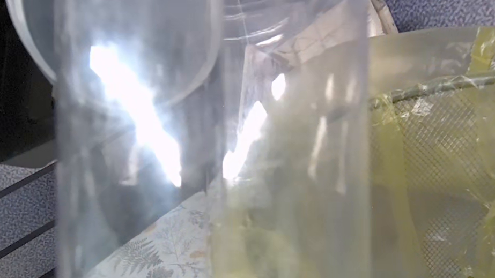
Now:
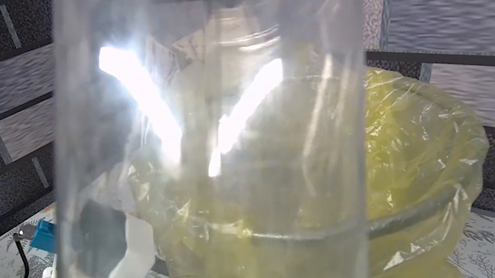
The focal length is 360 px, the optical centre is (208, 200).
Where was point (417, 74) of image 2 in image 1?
out of view
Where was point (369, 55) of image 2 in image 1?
out of view
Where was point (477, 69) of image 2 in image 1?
out of view
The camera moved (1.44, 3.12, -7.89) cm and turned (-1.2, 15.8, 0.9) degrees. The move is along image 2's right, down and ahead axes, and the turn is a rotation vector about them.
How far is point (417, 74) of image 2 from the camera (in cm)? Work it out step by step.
In image 1: out of view, so can't triangulate
Depth by eye ~ 57.0 cm
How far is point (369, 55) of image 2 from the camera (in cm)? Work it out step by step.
In image 1: out of view, so can't triangulate
Depth by eye ~ 59.8 cm
